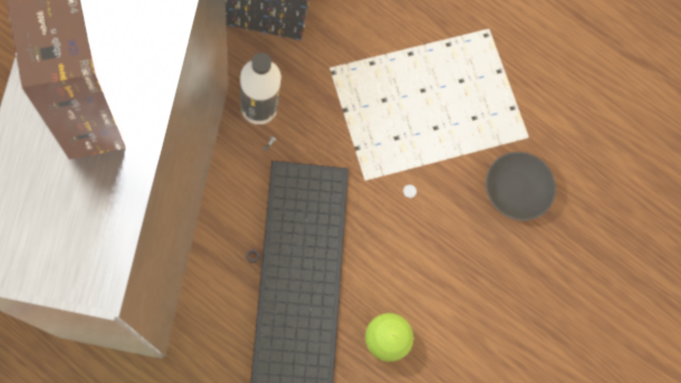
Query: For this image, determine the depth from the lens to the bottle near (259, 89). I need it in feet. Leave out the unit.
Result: 4.3
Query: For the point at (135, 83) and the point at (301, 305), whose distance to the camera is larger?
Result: point at (301, 305)
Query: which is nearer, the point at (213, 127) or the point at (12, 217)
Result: point at (12, 217)
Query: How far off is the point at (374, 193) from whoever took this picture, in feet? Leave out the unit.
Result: 4.7
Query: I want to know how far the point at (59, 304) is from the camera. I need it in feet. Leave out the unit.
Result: 2.6
